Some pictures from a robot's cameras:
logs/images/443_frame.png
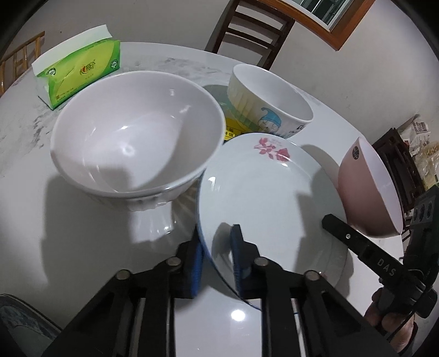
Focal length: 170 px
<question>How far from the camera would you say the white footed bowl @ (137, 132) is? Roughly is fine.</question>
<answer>145 mm.</answer>
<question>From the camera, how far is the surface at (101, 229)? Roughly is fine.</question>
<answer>104 mm.</answer>
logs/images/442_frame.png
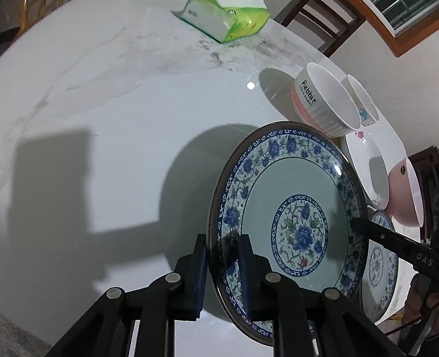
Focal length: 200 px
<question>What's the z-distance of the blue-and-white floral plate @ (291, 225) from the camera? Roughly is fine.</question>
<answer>159 mm.</answer>
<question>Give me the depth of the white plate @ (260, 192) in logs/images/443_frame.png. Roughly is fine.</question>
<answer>162 mm.</answer>
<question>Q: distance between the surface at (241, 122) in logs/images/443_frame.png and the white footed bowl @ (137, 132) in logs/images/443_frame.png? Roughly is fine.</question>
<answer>112 mm.</answer>
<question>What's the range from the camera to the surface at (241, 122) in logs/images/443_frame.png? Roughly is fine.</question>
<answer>178 mm.</answer>
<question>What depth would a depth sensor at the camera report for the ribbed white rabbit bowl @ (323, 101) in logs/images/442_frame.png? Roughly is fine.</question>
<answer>189 mm.</answer>
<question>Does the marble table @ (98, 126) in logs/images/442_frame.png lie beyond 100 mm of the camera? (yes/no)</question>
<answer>Yes.</answer>
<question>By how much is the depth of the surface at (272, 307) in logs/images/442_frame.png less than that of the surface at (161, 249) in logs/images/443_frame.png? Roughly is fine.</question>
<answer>53 mm.</answer>
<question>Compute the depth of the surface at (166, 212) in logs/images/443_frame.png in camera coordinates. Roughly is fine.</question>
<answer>129 mm.</answer>
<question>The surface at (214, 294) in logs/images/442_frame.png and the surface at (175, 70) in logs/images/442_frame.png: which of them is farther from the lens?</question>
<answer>The surface at (175, 70) in logs/images/442_frame.png.</answer>
